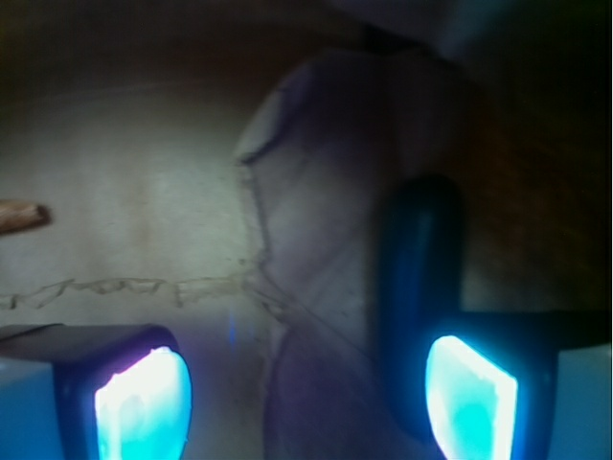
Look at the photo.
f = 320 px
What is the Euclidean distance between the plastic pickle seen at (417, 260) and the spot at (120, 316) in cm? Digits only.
9.1
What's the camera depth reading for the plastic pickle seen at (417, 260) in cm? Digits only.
9.3
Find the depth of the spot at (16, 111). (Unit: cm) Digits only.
9.2
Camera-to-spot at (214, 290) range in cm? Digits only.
9.7
